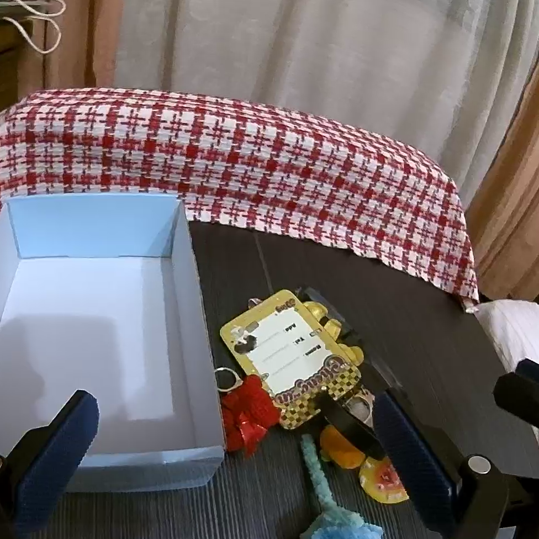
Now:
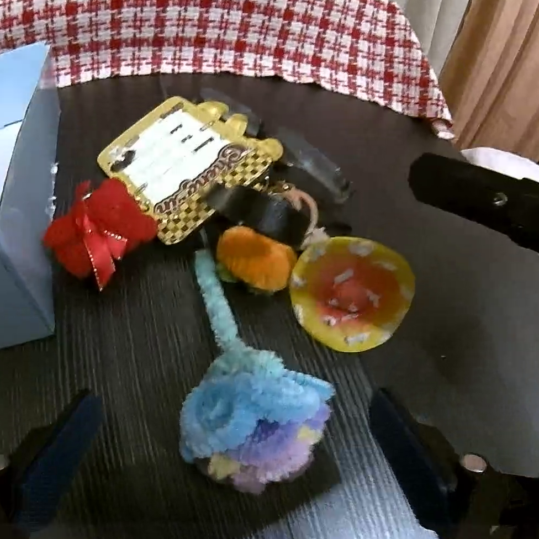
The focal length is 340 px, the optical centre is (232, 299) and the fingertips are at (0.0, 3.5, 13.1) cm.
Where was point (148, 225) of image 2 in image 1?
[275, 415]
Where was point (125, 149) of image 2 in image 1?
[246, 332]
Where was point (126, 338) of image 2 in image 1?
[256, 491]
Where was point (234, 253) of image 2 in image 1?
[334, 447]
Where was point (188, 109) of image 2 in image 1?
[299, 308]
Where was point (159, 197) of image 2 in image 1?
[278, 389]
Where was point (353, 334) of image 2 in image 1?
[392, 494]
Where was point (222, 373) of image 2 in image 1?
[330, 523]
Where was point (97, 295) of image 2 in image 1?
[236, 459]
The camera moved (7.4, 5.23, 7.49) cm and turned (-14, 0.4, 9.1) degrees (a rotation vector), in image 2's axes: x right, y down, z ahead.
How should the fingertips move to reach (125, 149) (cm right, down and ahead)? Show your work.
Same point in image 1: (246, 332)
Lens distortion: too large to triangulate
Depth ≈ 18.6 cm
Right of the camera ≈ -6.5 cm
Down from the camera ≈ -9.2 cm
From the fingertips = (right, down, depth) − fingertips = (-6.5, -9.2, 18.6) − (0.0, 3.5, 13.1) = (-6.5, -12.7, 5.5) cm
Between the fingers? no
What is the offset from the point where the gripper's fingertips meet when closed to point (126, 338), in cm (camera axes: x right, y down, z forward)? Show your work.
Same point in image 1: (256, 491)
Lens distortion: too large to triangulate
Depth ≈ 13.8 cm
Right of the camera ≈ -4.5 cm
Down from the camera ≈ 1.6 cm
From the fingertips = (right, down, depth) − fingertips = (-4.5, 1.6, 13.8) − (0.0, 3.5, 13.1) = (-4.5, -1.9, 0.7) cm
Between the fingers? maybe
